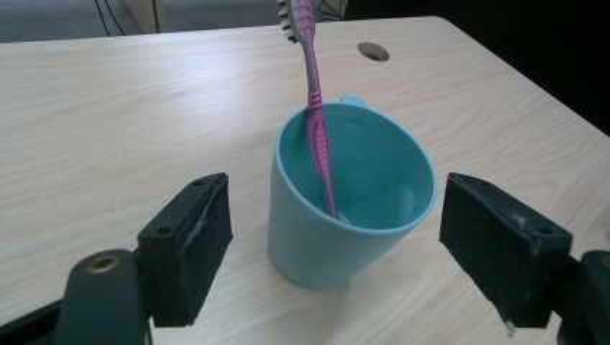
Relative to the camera, the teal cup at (346, 209) is deeper than the pink toothbrush at (315, 108) by 7.6 centimetres.
The picture puts pixel (115, 206) at a depth of 22.0 centimetres.
From the viewpoint of this photo, pixel (124, 59) is 31.9 centimetres away.
